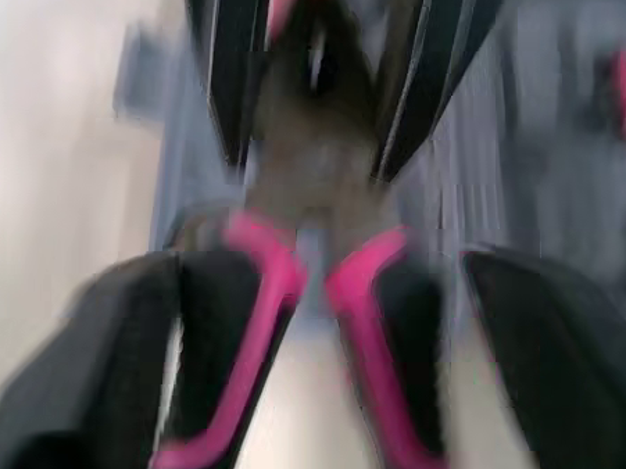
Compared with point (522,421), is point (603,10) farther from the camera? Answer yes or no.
Yes.
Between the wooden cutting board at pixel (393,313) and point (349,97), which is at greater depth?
Not found.
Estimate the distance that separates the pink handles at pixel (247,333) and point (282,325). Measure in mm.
About 8 mm.
